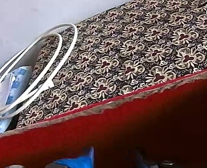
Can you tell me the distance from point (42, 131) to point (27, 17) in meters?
0.449

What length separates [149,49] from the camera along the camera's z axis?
353 mm

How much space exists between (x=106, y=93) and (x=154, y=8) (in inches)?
8.10

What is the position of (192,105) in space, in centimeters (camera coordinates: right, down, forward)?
(5.5, 1.3, 13.5)

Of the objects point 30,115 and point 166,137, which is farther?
point 30,115

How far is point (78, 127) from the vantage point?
0.155 meters

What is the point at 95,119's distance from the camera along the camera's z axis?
5.82 inches

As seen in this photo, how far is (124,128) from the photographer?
0.508 feet

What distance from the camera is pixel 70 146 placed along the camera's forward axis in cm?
17.3

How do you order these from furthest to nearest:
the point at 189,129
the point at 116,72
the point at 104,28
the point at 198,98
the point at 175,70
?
the point at 104,28 > the point at 116,72 > the point at 175,70 > the point at 189,129 > the point at 198,98

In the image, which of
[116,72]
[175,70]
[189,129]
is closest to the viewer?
[189,129]

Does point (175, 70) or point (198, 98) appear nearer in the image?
point (198, 98)

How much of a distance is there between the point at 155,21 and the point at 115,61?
10.6cm

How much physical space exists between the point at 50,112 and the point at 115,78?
0.389 feet

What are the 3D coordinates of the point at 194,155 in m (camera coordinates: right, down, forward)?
(0.077, 0.060, 0.177)

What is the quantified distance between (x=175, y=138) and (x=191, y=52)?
7.17 inches

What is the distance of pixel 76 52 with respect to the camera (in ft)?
1.459

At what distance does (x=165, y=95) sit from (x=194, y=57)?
194mm

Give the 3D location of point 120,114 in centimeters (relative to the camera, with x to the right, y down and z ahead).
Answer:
(1.1, 1.9, 14.4)

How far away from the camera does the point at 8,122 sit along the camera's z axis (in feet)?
1.445

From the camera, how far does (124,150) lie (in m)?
0.176

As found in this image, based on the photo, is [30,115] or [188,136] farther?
[30,115]

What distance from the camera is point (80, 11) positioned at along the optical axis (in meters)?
0.521
